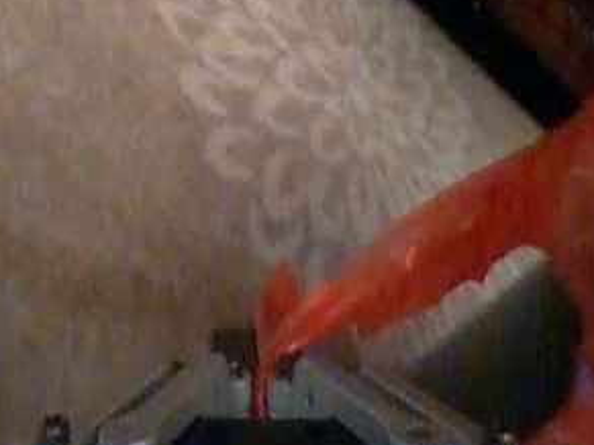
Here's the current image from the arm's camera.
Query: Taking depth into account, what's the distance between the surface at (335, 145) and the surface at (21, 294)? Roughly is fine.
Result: 0.30 metres
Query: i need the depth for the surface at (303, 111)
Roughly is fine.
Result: 0.55 metres
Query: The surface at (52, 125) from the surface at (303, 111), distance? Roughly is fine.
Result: 0.23 metres
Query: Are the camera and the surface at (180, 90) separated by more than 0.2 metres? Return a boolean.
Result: True
